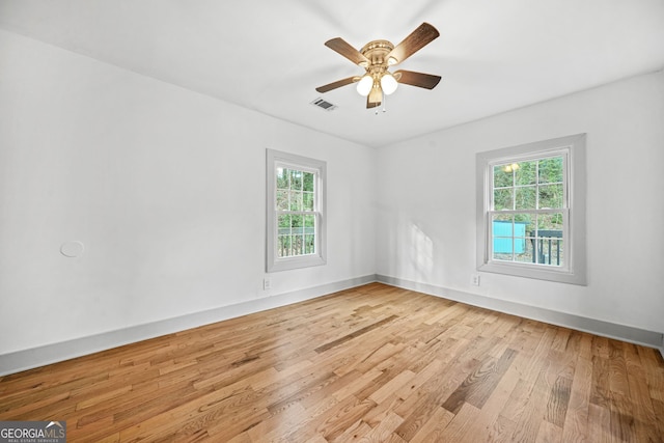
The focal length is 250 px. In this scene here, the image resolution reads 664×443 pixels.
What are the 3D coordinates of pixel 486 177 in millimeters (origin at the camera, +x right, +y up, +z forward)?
(2124, 601, 3479)

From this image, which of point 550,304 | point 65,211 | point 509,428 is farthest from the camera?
point 550,304

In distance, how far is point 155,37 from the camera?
2.00 meters

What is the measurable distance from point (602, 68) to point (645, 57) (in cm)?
26

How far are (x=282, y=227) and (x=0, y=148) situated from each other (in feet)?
8.41

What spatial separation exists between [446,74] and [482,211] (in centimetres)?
189

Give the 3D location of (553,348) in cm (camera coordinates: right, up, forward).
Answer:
(205, -117, 233)

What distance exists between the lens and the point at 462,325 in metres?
2.84

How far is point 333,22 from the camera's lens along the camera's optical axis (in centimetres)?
182

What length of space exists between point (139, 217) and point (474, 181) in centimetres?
406

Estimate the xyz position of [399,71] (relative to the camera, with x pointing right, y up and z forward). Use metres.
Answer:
(0.54, 1.19, 1.99)

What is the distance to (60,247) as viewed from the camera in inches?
82.7

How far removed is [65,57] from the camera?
2.14 meters

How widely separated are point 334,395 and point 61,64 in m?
3.41

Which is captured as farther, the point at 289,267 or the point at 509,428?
the point at 289,267

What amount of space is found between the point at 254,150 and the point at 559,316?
409cm

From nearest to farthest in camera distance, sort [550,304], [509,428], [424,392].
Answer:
[509,428] < [424,392] < [550,304]

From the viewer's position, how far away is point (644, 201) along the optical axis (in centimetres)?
242

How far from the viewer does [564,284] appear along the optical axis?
9.26 ft

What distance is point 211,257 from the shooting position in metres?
2.90

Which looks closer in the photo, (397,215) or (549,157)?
(549,157)

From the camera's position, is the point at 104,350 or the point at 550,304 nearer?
the point at 104,350

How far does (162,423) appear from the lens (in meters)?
1.46
